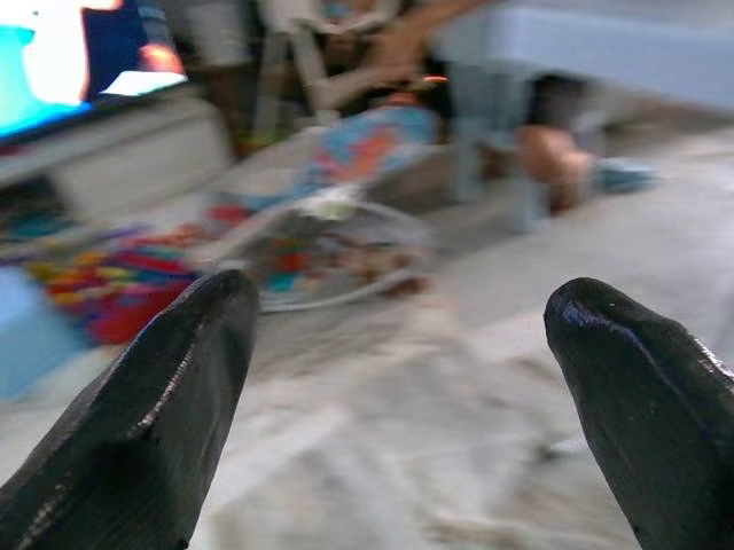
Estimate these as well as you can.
**What is the true 3D distance from point (341, 520) to point (551, 334)?**
83.9 centimetres.

**As seen in the photo, which lies farther from the camera: point (341, 520) or point (203, 440)?**
Point (341, 520).

**farther from camera: point (622, 407) or point (584, 22)?**
Point (584, 22).

